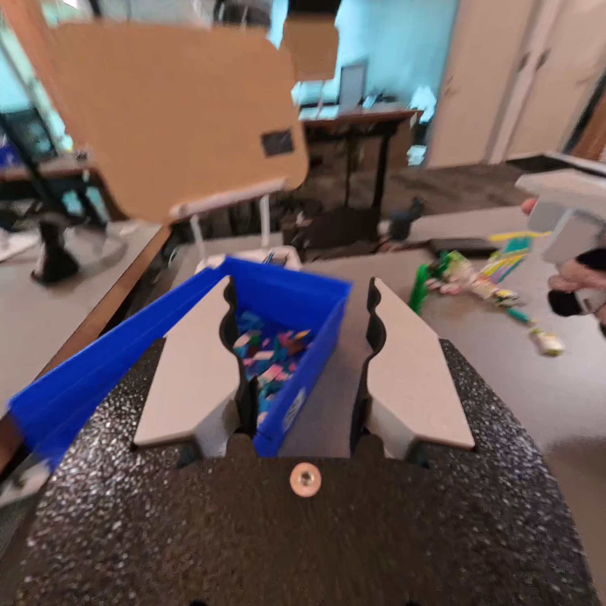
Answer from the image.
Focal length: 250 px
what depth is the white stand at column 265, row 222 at It's 0.546 m away.
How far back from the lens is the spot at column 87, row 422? 0.063 m from the camera.
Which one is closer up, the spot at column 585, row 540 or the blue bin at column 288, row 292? The spot at column 585, row 540 is closer to the camera.
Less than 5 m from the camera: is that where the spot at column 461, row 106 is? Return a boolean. True
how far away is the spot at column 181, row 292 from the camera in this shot Its depth is about 0.343 m.
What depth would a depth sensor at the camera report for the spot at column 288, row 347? Around 0.368 m.
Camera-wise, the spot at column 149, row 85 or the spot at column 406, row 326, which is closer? The spot at column 406, row 326, I think.
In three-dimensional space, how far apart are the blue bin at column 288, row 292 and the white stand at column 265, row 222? My estimate is 0.240 m.
